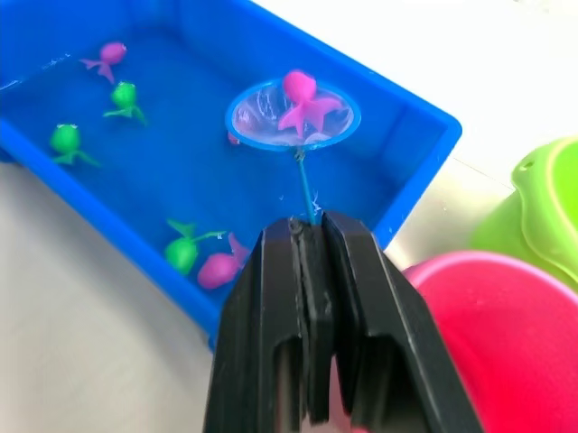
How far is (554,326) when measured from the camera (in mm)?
155

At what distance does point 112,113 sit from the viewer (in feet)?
0.847

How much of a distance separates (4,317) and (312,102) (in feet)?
0.718

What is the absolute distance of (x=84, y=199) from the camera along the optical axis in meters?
0.164

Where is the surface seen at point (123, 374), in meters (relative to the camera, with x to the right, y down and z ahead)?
(-0.093, 0.090, 0.195)

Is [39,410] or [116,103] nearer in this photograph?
[39,410]

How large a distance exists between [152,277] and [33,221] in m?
0.139

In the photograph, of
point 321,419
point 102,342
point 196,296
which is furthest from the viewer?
point 102,342

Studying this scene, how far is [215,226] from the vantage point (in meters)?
0.226

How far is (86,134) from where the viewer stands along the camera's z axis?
0.251 metres

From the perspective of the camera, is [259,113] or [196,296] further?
[259,113]

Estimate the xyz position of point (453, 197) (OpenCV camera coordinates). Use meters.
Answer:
(0.129, -0.013, 0.277)

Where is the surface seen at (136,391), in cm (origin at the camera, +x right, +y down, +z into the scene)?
(-8.4, 9.8, 19.2)

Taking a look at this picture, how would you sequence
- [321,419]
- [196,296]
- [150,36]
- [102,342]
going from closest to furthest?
[321,419]
[196,296]
[102,342]
[150,36]

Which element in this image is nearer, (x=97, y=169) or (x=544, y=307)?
(x=544, y=307)

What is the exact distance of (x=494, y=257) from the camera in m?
0.155

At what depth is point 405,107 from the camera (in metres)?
0.227

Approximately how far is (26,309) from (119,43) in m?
0.215

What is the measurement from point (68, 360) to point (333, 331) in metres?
0.197

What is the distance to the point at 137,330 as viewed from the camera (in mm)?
207

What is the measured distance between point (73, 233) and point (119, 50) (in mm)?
156

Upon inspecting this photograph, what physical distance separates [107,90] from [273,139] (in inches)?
6.57

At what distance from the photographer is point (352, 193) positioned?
0.841 ft
